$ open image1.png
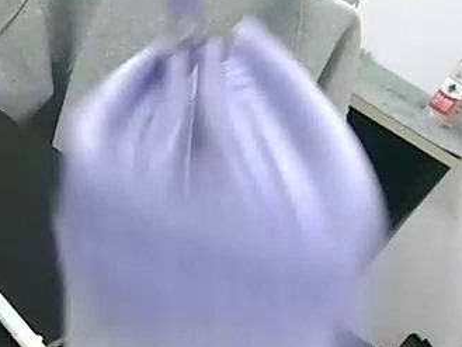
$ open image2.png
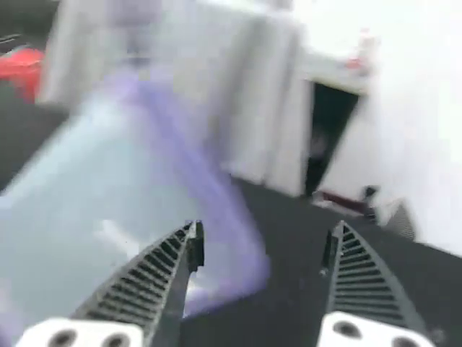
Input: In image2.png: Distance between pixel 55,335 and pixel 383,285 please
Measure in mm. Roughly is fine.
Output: It comes to 82 millimetres.
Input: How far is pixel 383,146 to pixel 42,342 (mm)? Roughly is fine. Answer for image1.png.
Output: 1461 millimetres or so.
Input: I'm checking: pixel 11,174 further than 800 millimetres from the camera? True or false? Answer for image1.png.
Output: false
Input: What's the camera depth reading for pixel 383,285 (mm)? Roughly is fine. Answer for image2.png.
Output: That's 89 millimetres.
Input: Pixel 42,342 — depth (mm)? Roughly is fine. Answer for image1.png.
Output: Maybe 386 millimetres.
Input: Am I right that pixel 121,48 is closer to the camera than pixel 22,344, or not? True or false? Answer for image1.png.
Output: false
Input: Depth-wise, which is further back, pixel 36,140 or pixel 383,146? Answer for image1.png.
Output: Pixel 383,146 is further away.
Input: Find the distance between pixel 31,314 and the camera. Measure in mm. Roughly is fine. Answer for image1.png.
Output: 400 millimetres from the camera.
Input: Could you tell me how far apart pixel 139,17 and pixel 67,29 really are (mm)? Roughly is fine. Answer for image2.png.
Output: They're about 149 millimetres apart.
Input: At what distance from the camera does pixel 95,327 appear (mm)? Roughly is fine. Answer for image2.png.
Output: 73 millimetres, roughly.
